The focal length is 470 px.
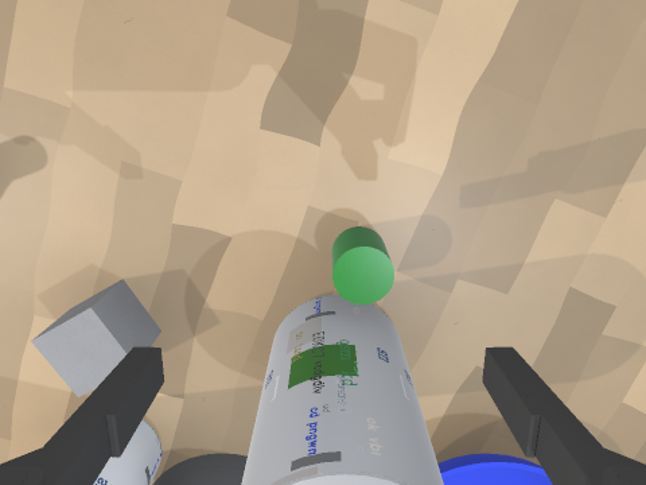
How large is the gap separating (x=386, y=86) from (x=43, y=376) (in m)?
0.228

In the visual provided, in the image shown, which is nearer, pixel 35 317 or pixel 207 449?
pixel 35 317

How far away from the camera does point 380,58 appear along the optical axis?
7.89 inches

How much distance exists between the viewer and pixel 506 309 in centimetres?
23.5

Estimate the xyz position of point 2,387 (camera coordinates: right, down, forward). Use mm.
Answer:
(-171, 77, 251)

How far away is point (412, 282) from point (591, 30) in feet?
0.437

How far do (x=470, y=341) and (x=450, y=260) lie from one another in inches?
1.81

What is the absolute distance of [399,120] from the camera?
20.8 centimetres

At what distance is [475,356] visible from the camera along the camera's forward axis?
243 millimetres

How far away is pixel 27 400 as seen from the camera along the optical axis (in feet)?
0.830

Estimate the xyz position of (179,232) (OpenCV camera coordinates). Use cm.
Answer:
(-6.8, -0.5, 22.4)

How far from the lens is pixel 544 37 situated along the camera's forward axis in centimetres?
19.7

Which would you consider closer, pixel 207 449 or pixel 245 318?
pixel 245 318

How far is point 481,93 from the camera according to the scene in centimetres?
20.4

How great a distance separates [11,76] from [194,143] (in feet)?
0.270

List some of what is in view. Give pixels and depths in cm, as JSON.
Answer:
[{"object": "can", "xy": [339, 403], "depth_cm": 14.7}, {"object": "cap", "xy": [361, 266], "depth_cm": 19.5}, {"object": "block", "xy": [96, 337], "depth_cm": 20.4}]

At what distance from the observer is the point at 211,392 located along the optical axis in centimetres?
25.1

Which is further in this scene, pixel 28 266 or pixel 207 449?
pixel 207 449
